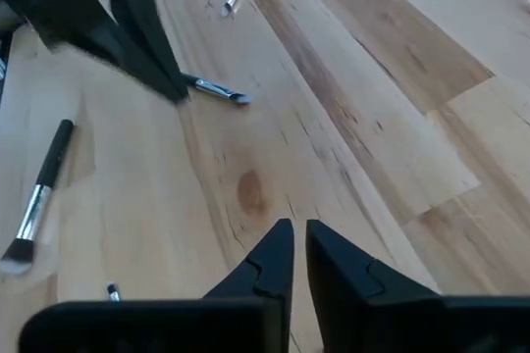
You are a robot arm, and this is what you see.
Give the distance from the end effector fingertips to the black handle at <52, 163>. Roughly is fine. -> 26 cm
up or down in the cam view to aim at the brush at <17, 260> -> Down
In a straight line, how far is the silver ferrule at <41, 192> from the fingertips? Roughly is fine. -> 26 cm
Camera-to-brush at <17, 260> range? Roughly is fine. -> 23 cm
Lateral offset, tool tip to the brush at <17, 260>? Roughly is fine. -> 20 cm to the left
